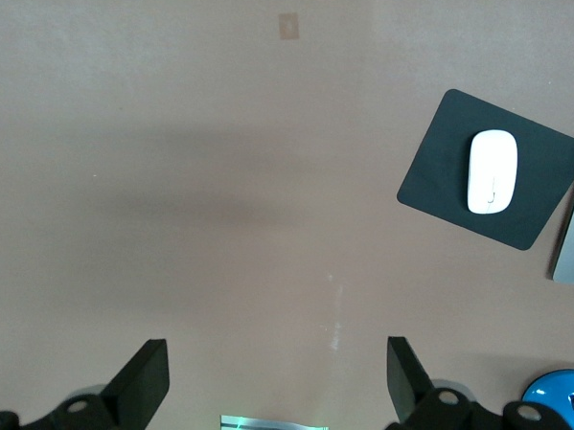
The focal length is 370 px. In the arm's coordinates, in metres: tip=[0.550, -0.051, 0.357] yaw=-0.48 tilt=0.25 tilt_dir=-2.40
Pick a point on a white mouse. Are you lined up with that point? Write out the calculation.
White mouse: at (493, 167)
Going straight down, the gripper lands at: (317, 165)
Offset right in the image ≈ 0.225 m
Offset up in the image ≈ 0.002 m
Image right, in the arm's axes = (cos(yaw), sin(yaw)) = (cos(-0.48), sin(-0.48)) = (0.887, -0.462)
Image up, in the arm's axes = (-sin(yaw), cos(yaw)) = (0.462, 0.887)
Move = offset right × image right + offset up × image up = 0.225 × (0.887, -0.462) + 0.002 × (0.462, 0.887) = (0.200, -0.102) m
New position = tip + move = (0.550, -0.051) + (0.200, -0.102) = (0.750, -0.153) m
Length of the move = √(0.200² + (-0.102)²) = 0.225 m
Lined up (within 0.02 m)? 0.225 ≥ 0.02, so no
